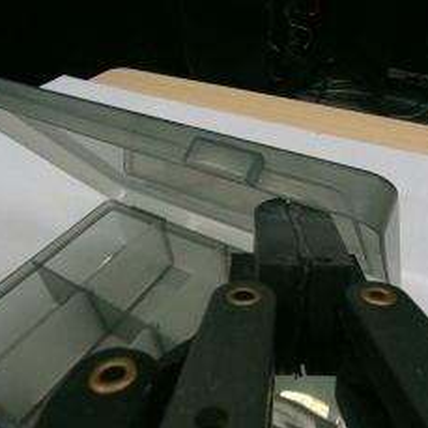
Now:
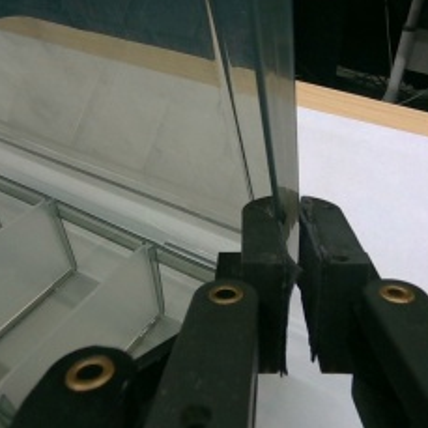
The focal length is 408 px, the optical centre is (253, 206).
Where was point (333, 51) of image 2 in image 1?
[384, 56]
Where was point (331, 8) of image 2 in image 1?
[381, 15]
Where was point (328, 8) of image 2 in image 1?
[377, 15]
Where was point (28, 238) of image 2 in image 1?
[211, 270]
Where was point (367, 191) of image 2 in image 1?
out of view
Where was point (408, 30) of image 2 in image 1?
out of view
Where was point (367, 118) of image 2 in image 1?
out of view
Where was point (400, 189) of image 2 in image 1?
out of view
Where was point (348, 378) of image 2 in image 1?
out of view
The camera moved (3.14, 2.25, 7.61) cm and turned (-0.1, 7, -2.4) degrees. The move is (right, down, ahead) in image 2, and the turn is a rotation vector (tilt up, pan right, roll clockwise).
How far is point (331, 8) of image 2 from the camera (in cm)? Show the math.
Match in image 1: (381, 15)
Lens distortion: small
With the camera's turn undone = (381, 15) rotated by (0.1, -7, 2.4) degrees = (336, 24)
Shift in y = 24 - 8 = 16 px
Pixels from centre = 24 - 206 = -182 px
Depth = (focal length × move down - pixels from centre × move ahead) / shift = (408 × 2.25 - (-182) × 7.61) / 16 = (918 - (-1385.02)) / 16 = 2303.02 / 16 = 143.9 cm
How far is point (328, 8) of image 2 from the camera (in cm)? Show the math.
Match in image 1: (377, 15)
Lens distortion: small
With the camera's turn undone = (377, 15) rotated by (0.1, -7, 2.4) degrees = (332, 24)
Shift in y = 24 - 8 = 16 px
Pixels from centre = 24 - 206 = -182 px
Depth = (focal length × move down - pixels from centre × move ahead) / shift = (408 × 2.25 - (-182) × 7.61) / 16 = (918 - (-1385.02)) / 16 = 2303.02 / 16 = 143.9 cm
